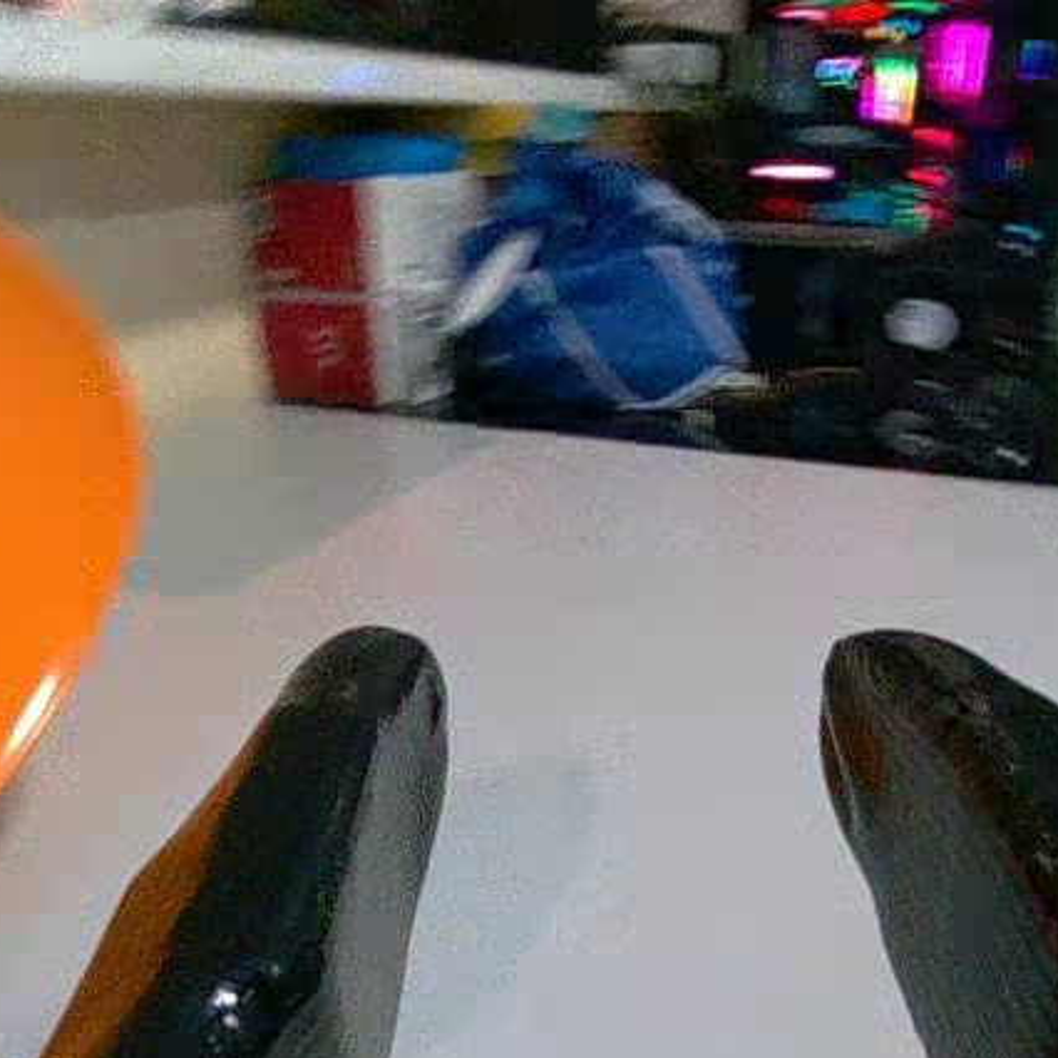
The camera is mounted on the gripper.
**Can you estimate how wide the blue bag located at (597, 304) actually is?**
26.0 cm.

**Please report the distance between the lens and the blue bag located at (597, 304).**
92.3 cm.

